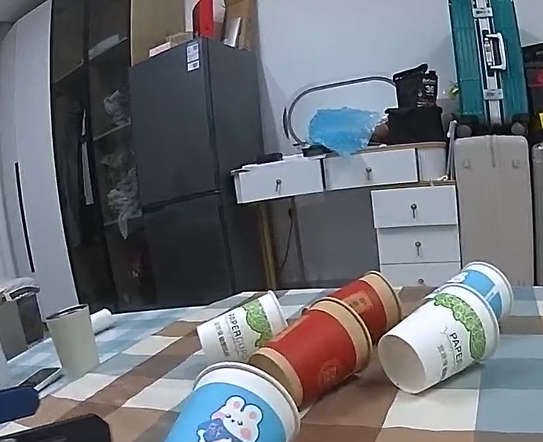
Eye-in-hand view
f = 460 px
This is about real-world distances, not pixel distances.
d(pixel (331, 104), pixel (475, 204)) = 0.95 m
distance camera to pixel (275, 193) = 2.02 m
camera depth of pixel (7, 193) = 3.05 m
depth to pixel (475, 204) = 1.65 m
